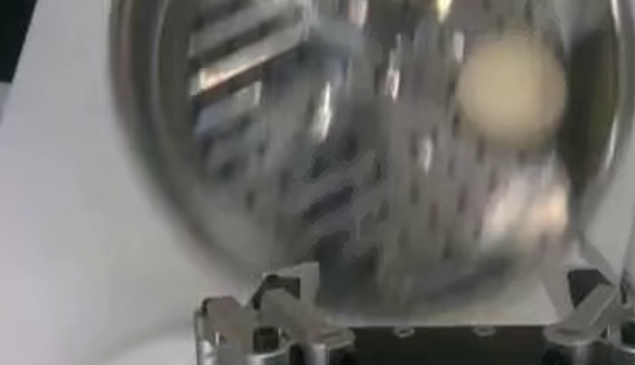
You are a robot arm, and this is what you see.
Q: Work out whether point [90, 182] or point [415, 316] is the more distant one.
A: point [90, 182]
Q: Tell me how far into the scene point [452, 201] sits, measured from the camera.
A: 38.4 centimeters
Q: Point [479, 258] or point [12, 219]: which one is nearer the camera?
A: point [479, 258]
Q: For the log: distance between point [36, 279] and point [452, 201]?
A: 35.9 centimeters
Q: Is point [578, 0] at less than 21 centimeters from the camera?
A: no
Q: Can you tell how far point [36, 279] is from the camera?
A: 51.6 centimeters
